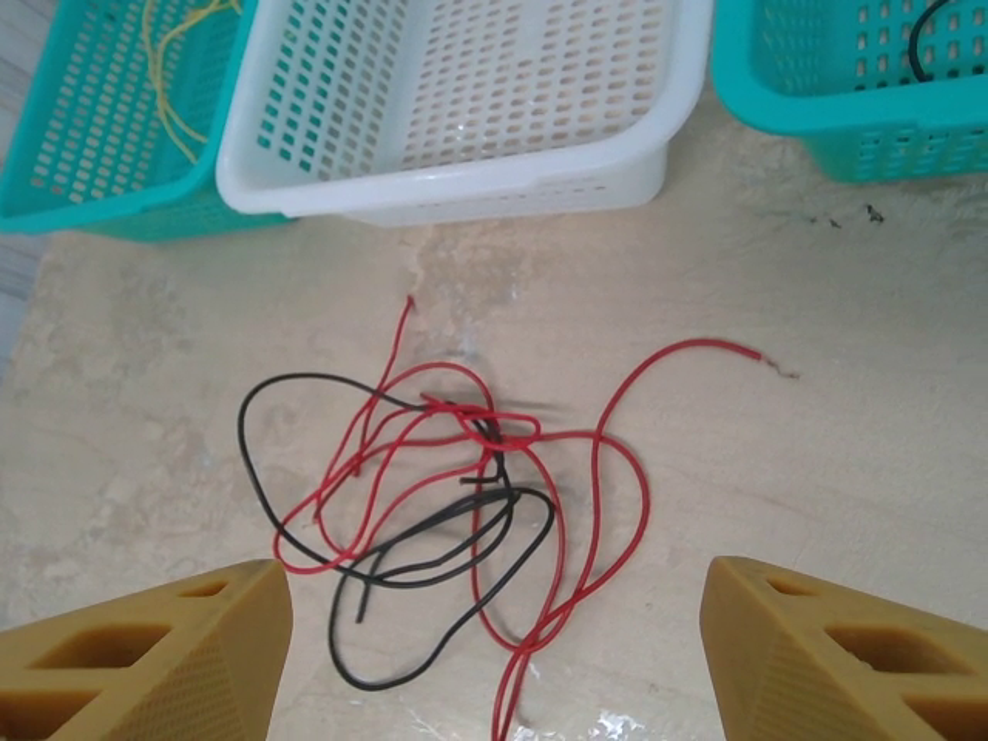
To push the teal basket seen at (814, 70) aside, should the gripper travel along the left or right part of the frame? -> right
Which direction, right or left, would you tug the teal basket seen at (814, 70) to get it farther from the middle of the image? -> right
